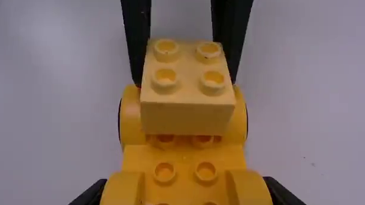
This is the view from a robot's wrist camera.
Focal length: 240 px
depth from camera for the block at (187, 97)
Use centimeters. 8.1 cm
In the gripper frame, where vertically is the block at (187, 97) compared with the gripper's line of pointing? Use centimeters. 4.0 cm up
